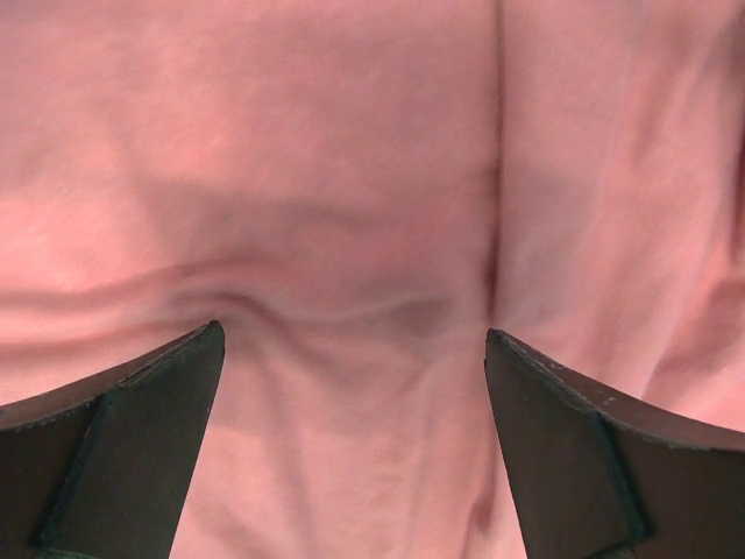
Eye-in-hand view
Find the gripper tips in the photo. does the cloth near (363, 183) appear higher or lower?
higher

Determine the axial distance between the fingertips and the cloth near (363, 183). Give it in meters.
0.035

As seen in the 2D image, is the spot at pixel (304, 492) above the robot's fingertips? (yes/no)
no

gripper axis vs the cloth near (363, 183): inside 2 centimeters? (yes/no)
no

